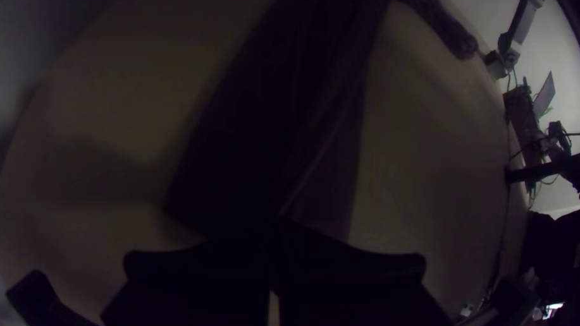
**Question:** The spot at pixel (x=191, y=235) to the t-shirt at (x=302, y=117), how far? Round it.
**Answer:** About 11 cm apart.

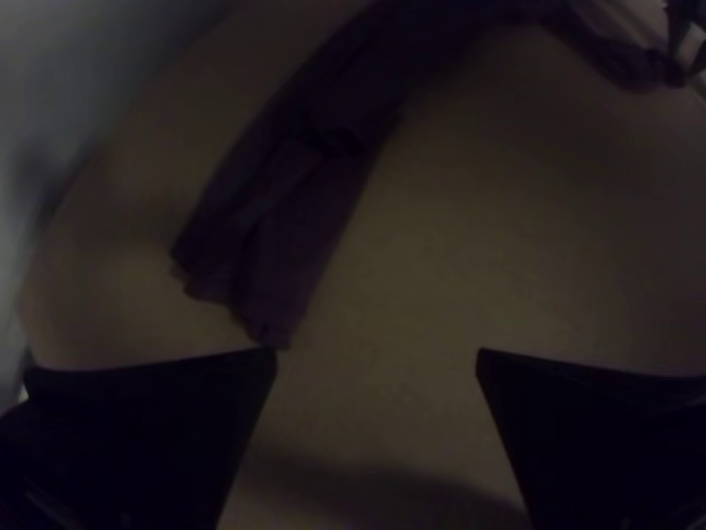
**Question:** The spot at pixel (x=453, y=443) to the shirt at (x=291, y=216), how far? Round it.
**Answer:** About 21 cm apart.

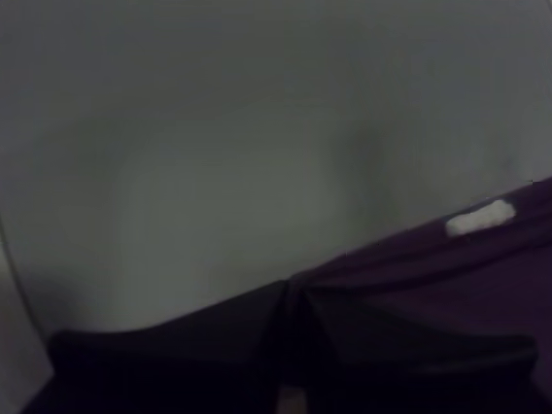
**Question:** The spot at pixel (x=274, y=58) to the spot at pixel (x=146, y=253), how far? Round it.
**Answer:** About 52 cm apart.

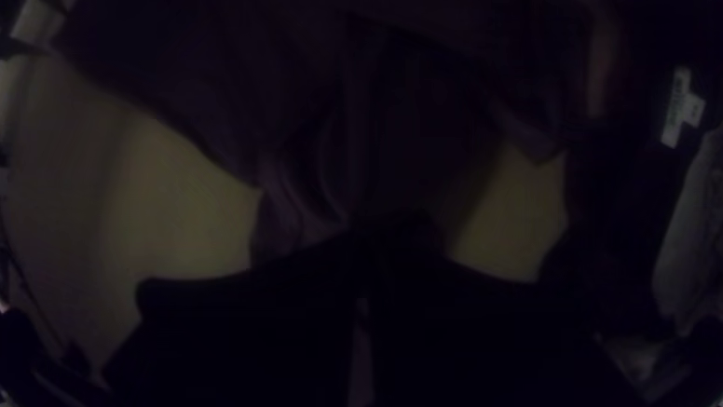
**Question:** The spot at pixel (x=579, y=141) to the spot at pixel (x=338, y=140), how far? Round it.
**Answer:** About 17 cm apart.

